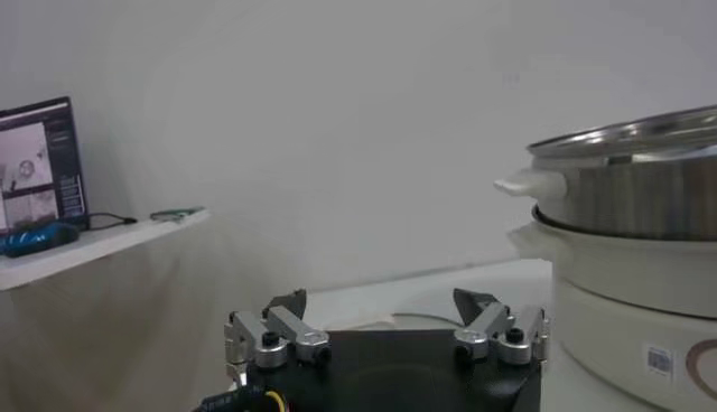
By my estimate, the point at 21,39 is 75 centimeters from the camera.
Of the point at 510,56 and the point at 46,269, the lower depth value goes to the point at 46,269.
The point at 435,87 and the point at 510,56 sit about 14 centimeters from each other.
In the real scene, the point at 184,68 and the point at 528,102 are separated by 65 centimeters, point to point.
From where the picture was taken, the point at 435,87 is about 66 centimeters away.
